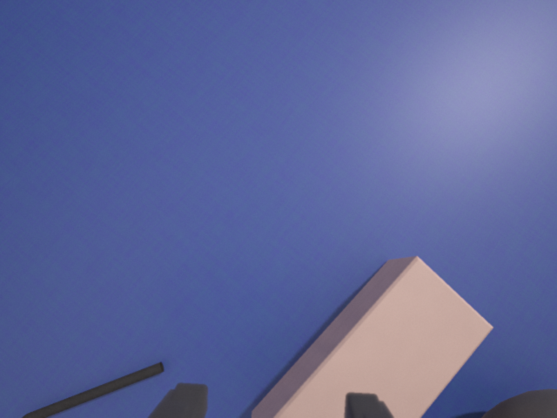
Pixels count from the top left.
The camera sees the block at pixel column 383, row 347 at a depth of 115 mm.
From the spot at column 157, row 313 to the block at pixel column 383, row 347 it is 82 mm.
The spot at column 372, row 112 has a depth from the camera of 160 mm.
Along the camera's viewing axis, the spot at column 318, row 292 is 146 mm out.
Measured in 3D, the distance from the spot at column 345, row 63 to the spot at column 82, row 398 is 166 mm.
